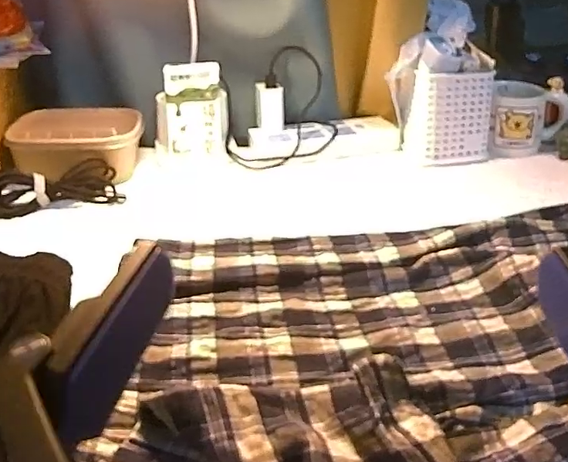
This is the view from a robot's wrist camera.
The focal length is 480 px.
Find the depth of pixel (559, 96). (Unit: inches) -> 21.7 in
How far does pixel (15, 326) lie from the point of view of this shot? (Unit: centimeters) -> 28.4 cm
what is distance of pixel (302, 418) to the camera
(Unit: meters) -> 0.234 m
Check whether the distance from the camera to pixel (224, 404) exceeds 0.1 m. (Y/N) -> Y
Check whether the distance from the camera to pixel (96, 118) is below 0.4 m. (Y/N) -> N
